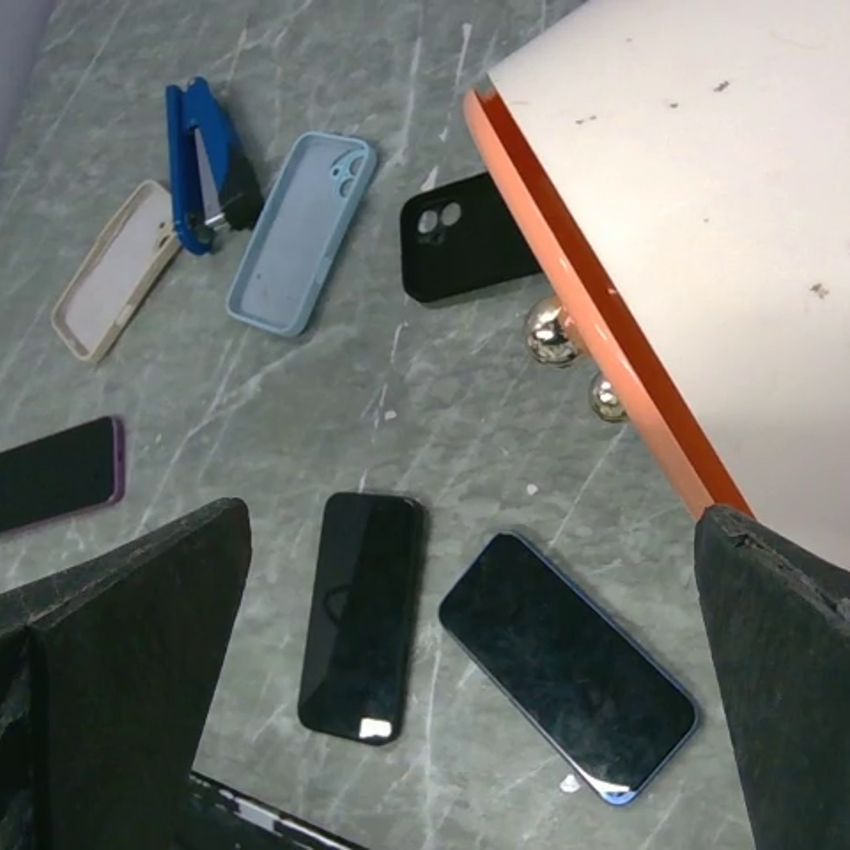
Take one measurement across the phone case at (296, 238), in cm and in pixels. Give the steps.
Physical size ≈ 15.4 cm
Edge pixels: (258, 326), (342, 136)
Apparent size = √((342 - 258)² + (326 - 136)²) = 208 px
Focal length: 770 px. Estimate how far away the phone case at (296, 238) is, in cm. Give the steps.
Depth = focal length × physical size / apparent size = 770 × 15.4 / 208 = 57.0 cm
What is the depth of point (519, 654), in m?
0.425
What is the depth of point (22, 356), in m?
0.672
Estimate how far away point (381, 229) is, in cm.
53.9
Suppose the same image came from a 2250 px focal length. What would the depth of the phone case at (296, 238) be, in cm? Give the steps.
Depth = focal length × physical size / apparent size = 2250 × 15.4 / 208 = 166.6 cm
